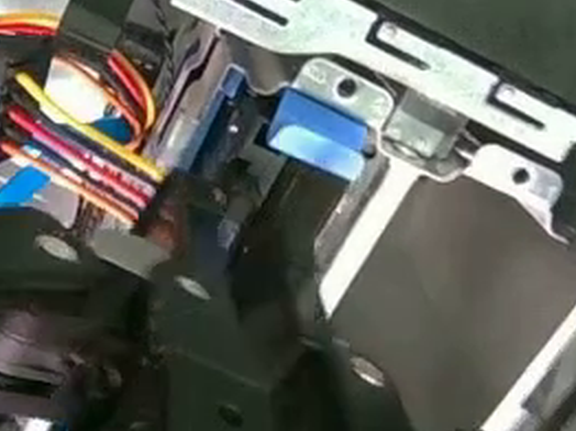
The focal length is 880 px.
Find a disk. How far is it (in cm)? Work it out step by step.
Position in the image: (317, 135)
Edge pixels: (274, 115), (365, 153)
Span in the image = sqrt((365 - 274)^2 + (153 - 115)^2) = 99 px
True span ≈ 1.7 cm
Distance = focal length * true span / span in the image = 880 * 1.7 / 99 = 15.1 cm
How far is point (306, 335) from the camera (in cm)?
12.7
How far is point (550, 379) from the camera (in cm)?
16.3
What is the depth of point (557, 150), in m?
0.142
